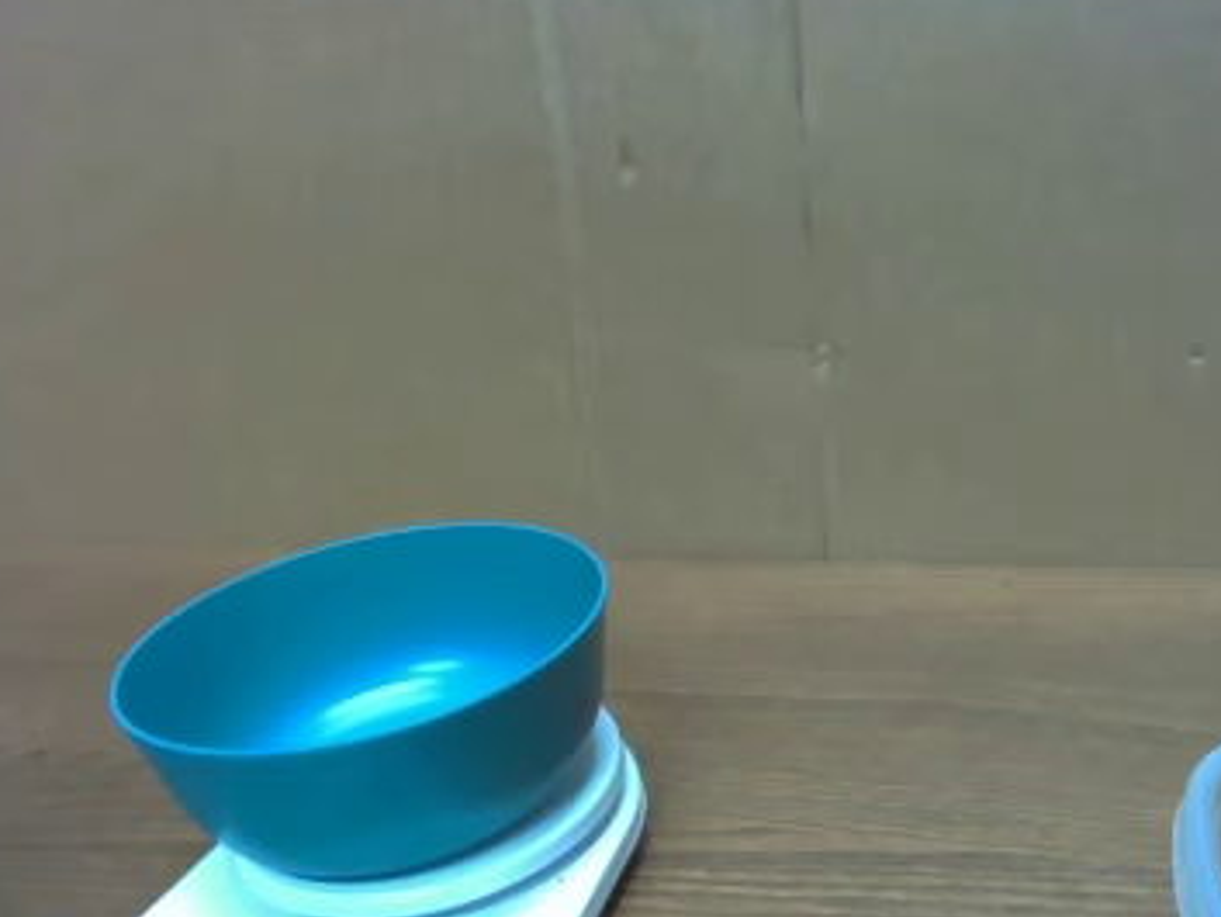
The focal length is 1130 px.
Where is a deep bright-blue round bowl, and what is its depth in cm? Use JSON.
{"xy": [361, 700], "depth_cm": 45.4}
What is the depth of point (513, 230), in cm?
63.2
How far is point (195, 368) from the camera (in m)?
0.74
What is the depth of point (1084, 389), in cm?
57.4
